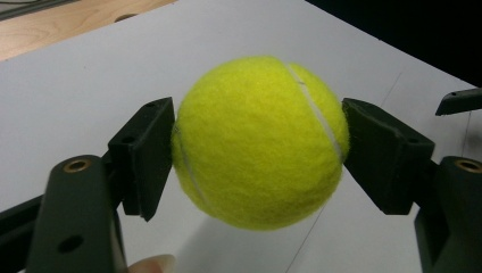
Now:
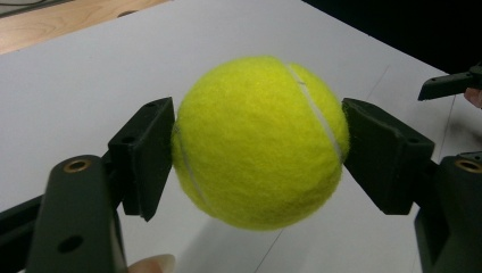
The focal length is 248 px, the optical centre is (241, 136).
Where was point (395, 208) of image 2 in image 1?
on the gripper
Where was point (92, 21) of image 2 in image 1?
[88, 25]
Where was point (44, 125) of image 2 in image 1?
[33, 145]
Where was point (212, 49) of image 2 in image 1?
[214, 56]
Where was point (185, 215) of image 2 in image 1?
[187, 248]
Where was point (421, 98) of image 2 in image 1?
[439, 113]
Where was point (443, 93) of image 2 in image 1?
[465, 107]
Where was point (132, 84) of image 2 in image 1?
[129, 97]
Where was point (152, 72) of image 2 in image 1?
[151, 83]
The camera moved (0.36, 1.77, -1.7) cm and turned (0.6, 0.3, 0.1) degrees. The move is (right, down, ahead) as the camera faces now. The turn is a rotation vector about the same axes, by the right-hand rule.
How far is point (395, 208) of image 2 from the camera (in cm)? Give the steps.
In image 1: it moves with the camera, so can't triangulate
Estimated depth ≈ 8.2 cm
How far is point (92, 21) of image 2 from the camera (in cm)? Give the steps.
In image 1: (88, 25)
Lens distortion: small
Without the rotation = (88, 25) rotated by (-0.6, -0.3, -0.1) degrees = (87, 28)
Parallax in y = 28 - 21 = 7 px, too small to triangulate
Estimated depth ≈ 32.9 cm
